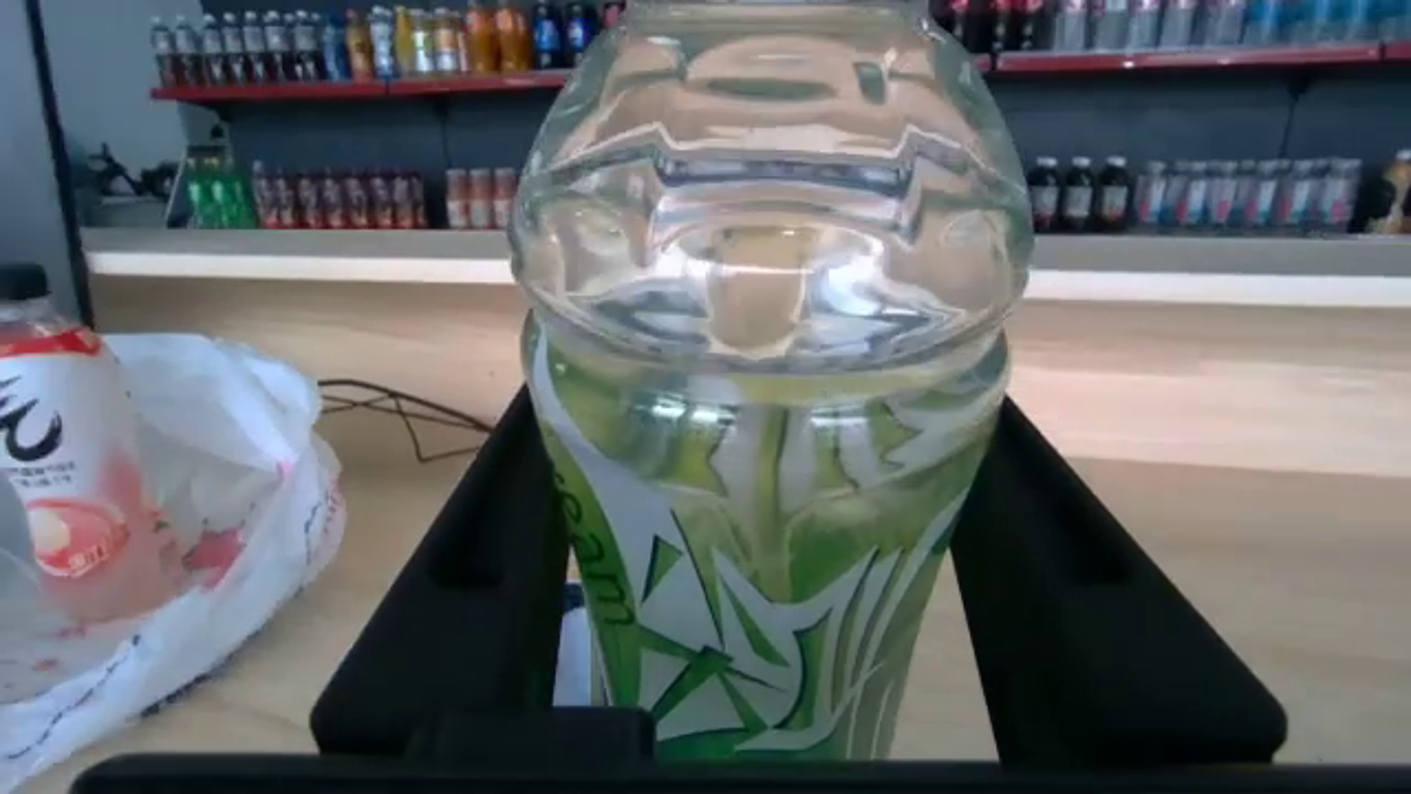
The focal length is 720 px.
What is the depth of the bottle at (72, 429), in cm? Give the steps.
Actual size ≈ 20.1 cm
Edge pixels: (34, 266), (116, 618)
Size in the image = √((116 - 34)² + (618 - 266)²) = 361 px
Depth = focal length · actual size / size in the image = 720 · 20.1 / 361 = 40.1 cm
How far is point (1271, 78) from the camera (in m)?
1.538
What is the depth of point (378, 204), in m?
1.759
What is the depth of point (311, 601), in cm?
43.5
